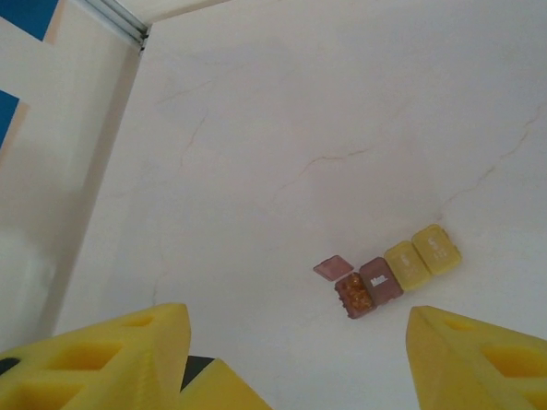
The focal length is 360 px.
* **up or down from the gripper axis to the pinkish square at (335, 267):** down
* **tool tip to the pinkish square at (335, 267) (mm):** 249
